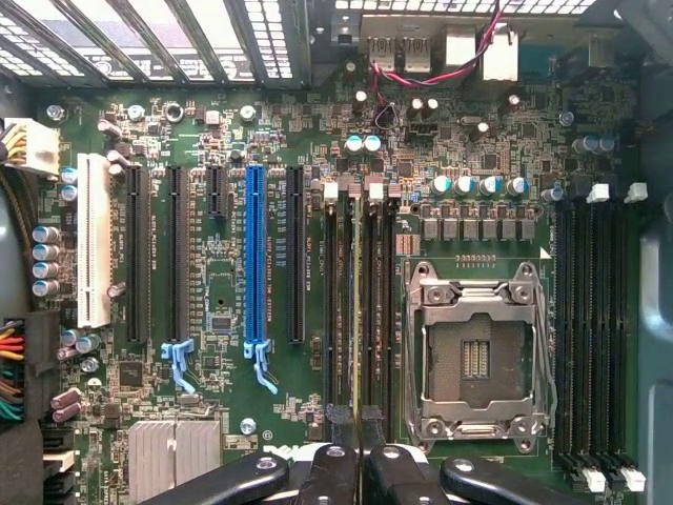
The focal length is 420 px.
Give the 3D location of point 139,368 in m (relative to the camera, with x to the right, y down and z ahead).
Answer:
(-0.104, 0.059, 0.218)

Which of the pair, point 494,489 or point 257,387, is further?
point 257,387

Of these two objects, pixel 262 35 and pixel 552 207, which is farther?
pixel 552 207

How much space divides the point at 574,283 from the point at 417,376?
10.0cm

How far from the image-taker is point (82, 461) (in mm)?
218

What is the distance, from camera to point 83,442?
218mm

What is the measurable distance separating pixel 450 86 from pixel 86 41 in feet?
0.571

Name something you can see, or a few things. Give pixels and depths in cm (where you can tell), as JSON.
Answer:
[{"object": "silver chip socket", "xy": [474, 357], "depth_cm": 22.3}, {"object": "ram", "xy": [357, 316]}]

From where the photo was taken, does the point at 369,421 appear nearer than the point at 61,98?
Yes

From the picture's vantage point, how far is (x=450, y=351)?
221 millimetres

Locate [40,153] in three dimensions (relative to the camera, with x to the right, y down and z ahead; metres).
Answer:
(-0.146, -0.052, 0.202)

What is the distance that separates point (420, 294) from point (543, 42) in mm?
142

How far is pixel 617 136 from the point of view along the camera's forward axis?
0.743 feet

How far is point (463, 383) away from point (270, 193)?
0.475ft

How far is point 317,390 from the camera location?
0.222 m

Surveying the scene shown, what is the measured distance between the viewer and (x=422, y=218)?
0.223 meters

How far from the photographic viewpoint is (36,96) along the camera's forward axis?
217mm

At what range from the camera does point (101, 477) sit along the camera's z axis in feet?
0.718
